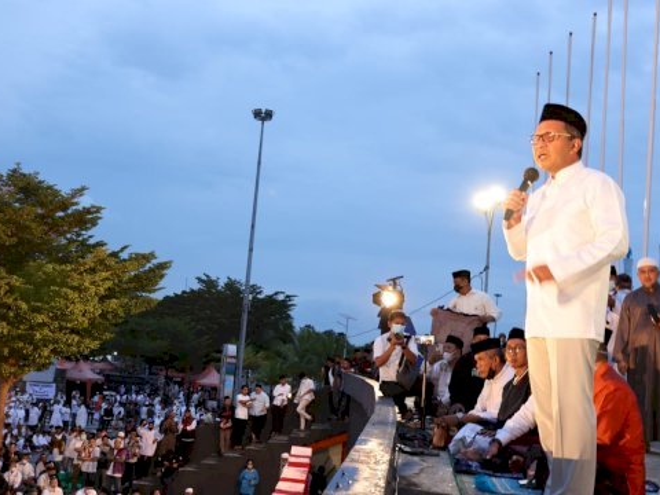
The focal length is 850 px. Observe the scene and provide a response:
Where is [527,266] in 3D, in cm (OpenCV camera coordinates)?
(97, 9, 418)

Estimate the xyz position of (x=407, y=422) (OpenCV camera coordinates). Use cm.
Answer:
(95, 215, 1039)

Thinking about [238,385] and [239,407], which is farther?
[238,385]

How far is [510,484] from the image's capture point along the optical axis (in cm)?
559

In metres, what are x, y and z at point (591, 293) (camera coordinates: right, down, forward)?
(1.24, 0.22, 4.01)

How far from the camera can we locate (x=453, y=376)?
10495mm

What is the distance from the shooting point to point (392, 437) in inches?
234

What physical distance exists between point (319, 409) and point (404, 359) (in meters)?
16.4

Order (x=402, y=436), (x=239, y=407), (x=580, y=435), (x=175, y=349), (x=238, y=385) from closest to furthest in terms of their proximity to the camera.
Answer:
1. (x=580, y=435)
2. (x=402, y=436)
3. (x=239, y=407)
4. (x=238, y=385)
5. (x=175, y=349)

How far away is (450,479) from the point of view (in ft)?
16.8

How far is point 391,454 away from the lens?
17.3 ft

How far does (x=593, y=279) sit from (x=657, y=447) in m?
6.17

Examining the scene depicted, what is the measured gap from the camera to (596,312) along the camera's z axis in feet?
13.1

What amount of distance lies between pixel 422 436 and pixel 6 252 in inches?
1070

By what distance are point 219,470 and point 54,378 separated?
121 feet

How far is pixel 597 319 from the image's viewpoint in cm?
398

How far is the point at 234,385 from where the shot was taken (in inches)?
1509

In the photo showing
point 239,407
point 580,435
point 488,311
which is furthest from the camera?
point 239,407

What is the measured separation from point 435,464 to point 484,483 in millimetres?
534

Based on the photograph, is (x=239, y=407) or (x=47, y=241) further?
(x=47, y=241)

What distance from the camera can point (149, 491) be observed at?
24611mm

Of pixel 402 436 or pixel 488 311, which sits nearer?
pixel 402 436

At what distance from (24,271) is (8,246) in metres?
2.50
